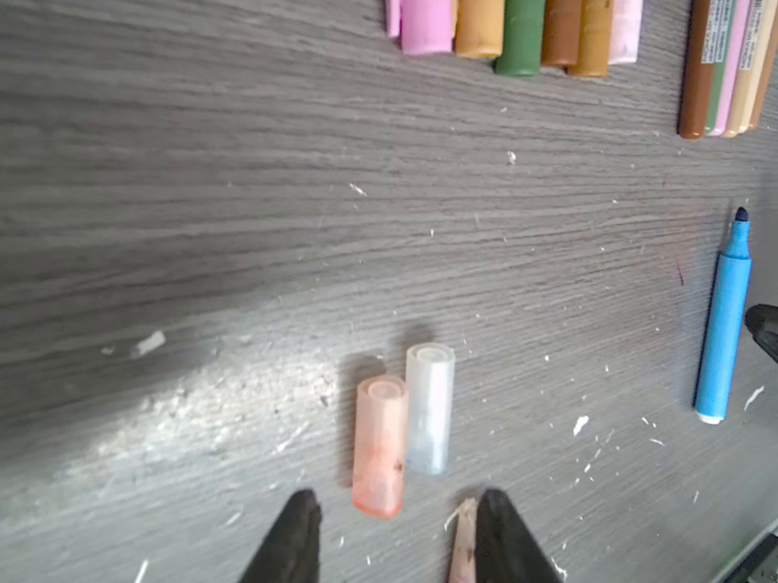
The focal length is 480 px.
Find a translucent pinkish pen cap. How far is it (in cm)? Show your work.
Location: (384, 395)
Edge pixels: (376, 516), (384, 376)
Size in pixels = √((384 - 376)² + (516 - 376)²) = 140 px
Real size ≈ 3.9 cm
Depth = focal length × real size / size in pixels = 480 × 3.9 / 140 = 13.4 cm
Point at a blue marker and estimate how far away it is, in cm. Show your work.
Location: (735, 266)
Edge pixels: (708, 422), (743, 208)
Size in pixels = √((743 - 708)² + (422 - 208)²) = 217 px
Real size ≈ 12.1 cm
Depth = focal length × real size / size in pixels = 480 × 12.1 / 217 = 26.8 cm
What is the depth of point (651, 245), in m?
0.233
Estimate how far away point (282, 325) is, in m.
0.128
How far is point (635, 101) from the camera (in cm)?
20.2
